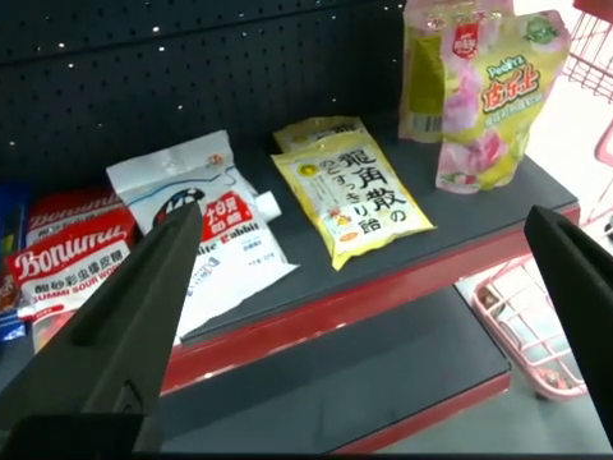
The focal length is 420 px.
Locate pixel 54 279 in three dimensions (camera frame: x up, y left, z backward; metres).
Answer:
(-0.048, 0.246, -0.427)

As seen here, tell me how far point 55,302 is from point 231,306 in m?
0.16

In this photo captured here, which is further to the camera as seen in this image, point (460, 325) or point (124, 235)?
point (460, 325)

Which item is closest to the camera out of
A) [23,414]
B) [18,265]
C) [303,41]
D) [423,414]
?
[23,414]

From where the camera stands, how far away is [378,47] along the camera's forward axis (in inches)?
23.39

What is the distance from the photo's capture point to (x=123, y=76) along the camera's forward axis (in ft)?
1.65

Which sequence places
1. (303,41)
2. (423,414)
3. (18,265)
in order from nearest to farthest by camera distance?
(18,265) < (303,41) < (423,414)

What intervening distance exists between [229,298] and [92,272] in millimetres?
134

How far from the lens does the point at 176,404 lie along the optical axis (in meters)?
0.76

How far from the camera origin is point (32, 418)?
0.213 ft

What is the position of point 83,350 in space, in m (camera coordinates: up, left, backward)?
(-0.022, 0.040, -0.077)

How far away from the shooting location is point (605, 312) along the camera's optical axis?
84mm

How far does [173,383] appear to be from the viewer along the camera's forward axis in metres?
0.42

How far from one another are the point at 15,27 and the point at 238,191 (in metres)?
0.27

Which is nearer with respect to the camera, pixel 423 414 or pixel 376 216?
pixel 376 216

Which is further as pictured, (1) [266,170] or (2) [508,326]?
(2) [508,326]

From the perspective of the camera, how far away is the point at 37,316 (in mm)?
402

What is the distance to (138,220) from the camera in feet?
1.51

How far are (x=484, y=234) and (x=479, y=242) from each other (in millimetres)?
14

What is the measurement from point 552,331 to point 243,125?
0.81 metres

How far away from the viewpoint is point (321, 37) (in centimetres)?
55.6

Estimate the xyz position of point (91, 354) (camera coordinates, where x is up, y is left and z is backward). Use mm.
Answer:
(-22, 38, -76)

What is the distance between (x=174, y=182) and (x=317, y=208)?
16.6 cm
